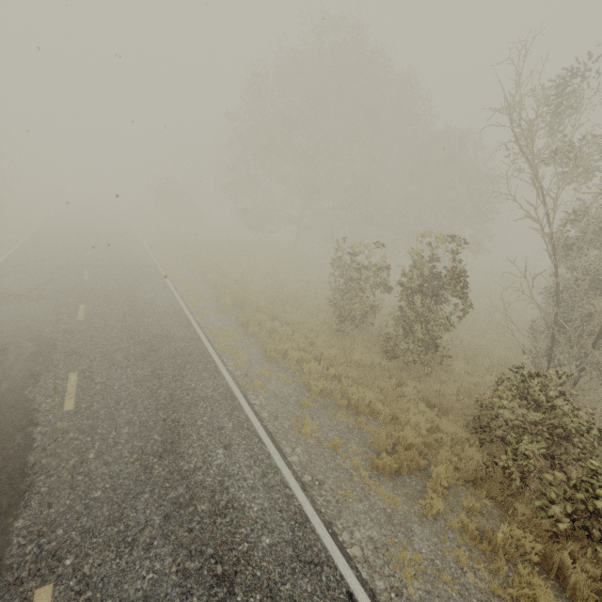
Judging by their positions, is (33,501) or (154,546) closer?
(154,546)

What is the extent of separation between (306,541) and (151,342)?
7.35 m

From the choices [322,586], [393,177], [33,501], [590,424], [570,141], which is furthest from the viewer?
[393,177]

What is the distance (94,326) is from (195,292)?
5743mm

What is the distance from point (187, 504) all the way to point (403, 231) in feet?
94.1

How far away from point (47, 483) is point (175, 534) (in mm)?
2332

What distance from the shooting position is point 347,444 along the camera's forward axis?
281 inches

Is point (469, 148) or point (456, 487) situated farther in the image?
point (469, 148)

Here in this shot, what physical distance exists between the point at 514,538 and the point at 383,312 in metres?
11.9

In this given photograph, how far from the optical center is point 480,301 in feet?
74.3

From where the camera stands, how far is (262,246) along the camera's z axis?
101ft

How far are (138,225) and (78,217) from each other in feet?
18.1

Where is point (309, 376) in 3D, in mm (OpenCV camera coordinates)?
(276, 2337, 9289)

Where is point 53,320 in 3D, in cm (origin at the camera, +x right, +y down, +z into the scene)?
(-825, 64, 1002)

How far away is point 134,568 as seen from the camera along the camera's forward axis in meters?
4.02

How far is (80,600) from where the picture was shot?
3.63m

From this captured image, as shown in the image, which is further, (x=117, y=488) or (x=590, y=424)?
(x=590, y=424)

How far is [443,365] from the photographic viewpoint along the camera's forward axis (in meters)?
11.6

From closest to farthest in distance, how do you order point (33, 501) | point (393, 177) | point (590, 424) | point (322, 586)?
1. point (322, 586)
2. point (33, 501)
3. point (590, 424)
4. point (393, 177)

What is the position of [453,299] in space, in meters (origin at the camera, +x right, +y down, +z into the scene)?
(11.07, -0.10, 21.80)

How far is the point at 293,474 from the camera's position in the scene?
598 centimetres

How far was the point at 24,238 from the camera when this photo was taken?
20.2 m

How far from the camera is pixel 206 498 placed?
512 centimetres
